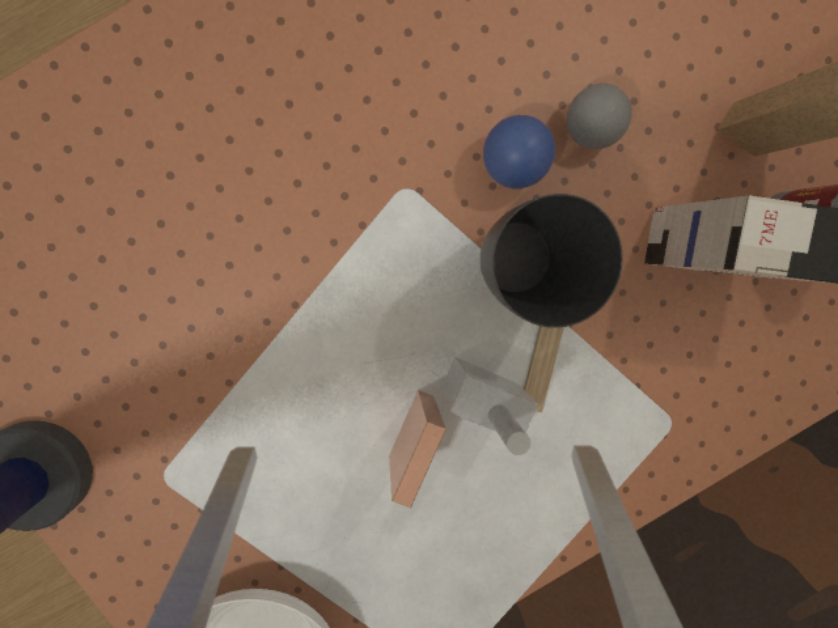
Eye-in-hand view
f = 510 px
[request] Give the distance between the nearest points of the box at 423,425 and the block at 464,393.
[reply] roughly 0.8 centimetres
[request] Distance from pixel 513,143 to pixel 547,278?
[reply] roughly 11.8 centimetres
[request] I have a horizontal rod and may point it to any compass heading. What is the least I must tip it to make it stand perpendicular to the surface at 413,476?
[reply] roughly 89°
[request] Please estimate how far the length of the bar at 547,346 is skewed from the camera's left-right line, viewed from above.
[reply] roughly 77°
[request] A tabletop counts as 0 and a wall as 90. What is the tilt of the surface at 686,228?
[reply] roughly 90°
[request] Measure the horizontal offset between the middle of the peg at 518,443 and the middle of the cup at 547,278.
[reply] roughly 12.4 centimetres
